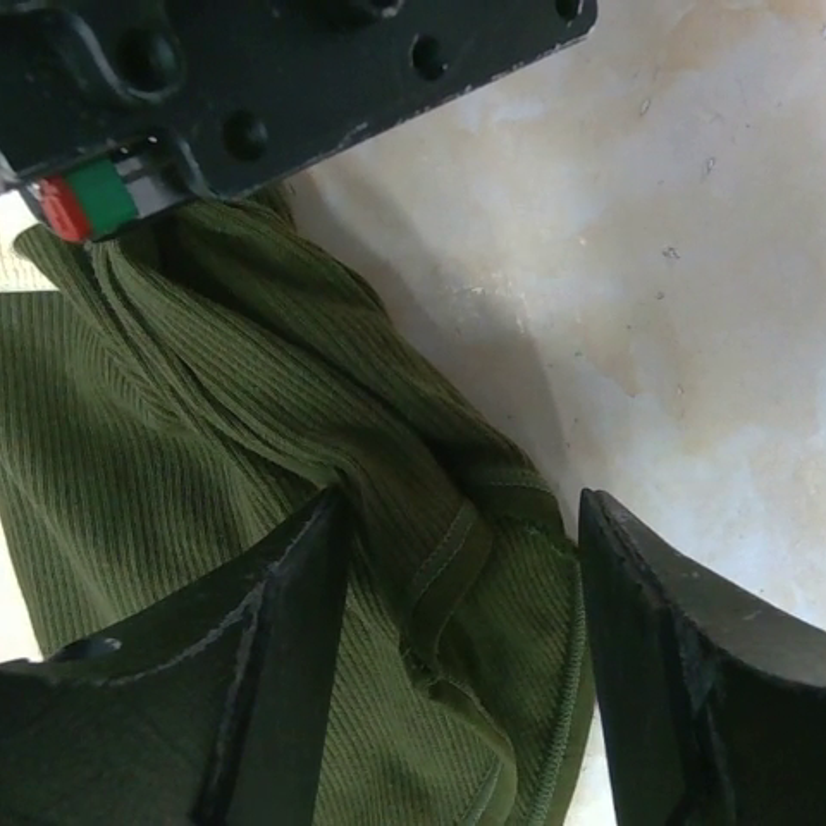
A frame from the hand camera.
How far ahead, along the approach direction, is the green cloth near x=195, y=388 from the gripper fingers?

16 mm.

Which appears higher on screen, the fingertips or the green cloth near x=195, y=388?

The green cloth near x=195, y=388.

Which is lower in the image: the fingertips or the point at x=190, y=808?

The point at x=190, y=808.

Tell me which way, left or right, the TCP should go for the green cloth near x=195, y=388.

Left.

